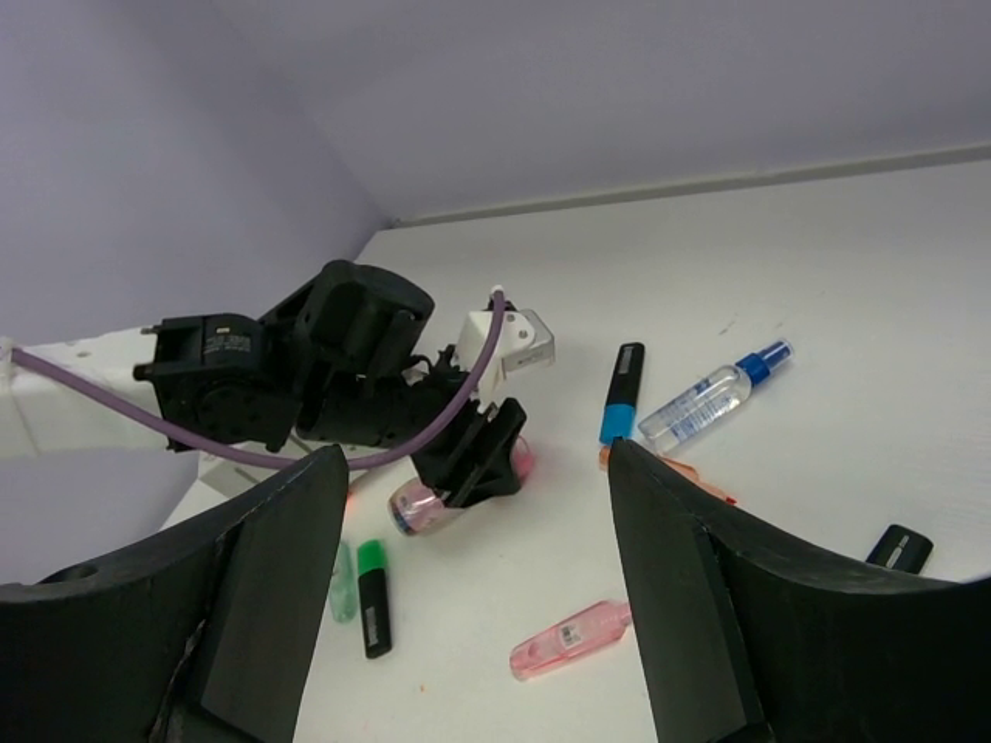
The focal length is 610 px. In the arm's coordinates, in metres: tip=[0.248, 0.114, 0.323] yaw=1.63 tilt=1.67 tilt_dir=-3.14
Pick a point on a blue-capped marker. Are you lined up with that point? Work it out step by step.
Blue-capped marker: pixel (624, 387)
Going straight down, the gripper lands: below the picture
Gap right in the picture ~ -0.025 m
Gap up in the picture ~ 0.281 m
Picture right, in the arm's axes = (cos(yaw), sin(yaw)) = (cos(1.63), sin(1.63)) = (-0.059, 0.998)
Picture up, in the arm's axes = (-sin(yaw), cos(yaw)) = (-0.998, -0.059)
Move = gap right * picture right + gap up * picture up = -0.025 * (-0.059, 0.998) + 0.281 * (-0.998, -0.059) = (-0.279, -0.042) m
New position = tip + move = (0.248, 0.114) + (-0.279, -0.042) = (-0.031, 0.072) m
Distance to move = sqrt((-0.279)**2 + (-0.042)**2) = 0.282 m
Lined up (within 0.02 m)? 0.282 >= 0.02, so no
